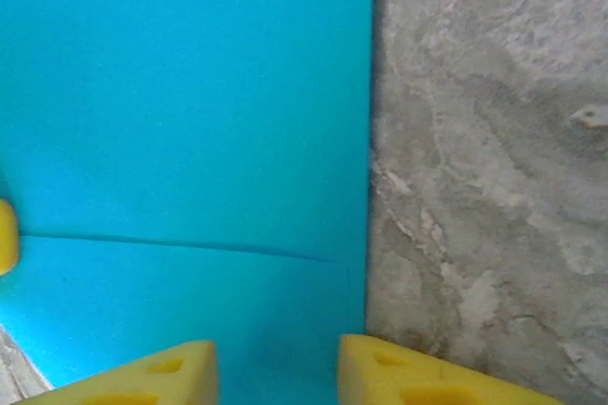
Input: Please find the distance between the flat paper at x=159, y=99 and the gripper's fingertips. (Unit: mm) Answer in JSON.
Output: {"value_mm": 60}
